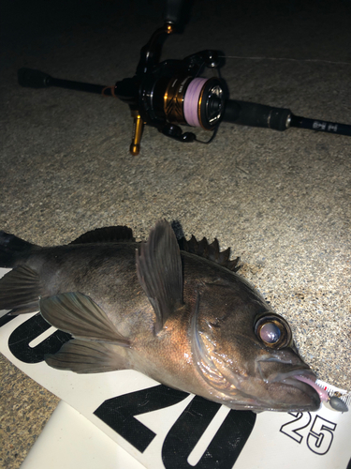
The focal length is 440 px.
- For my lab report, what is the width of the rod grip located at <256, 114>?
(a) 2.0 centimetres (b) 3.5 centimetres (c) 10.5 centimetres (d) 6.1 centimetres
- a
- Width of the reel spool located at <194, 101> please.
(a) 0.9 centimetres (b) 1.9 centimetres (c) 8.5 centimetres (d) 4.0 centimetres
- d
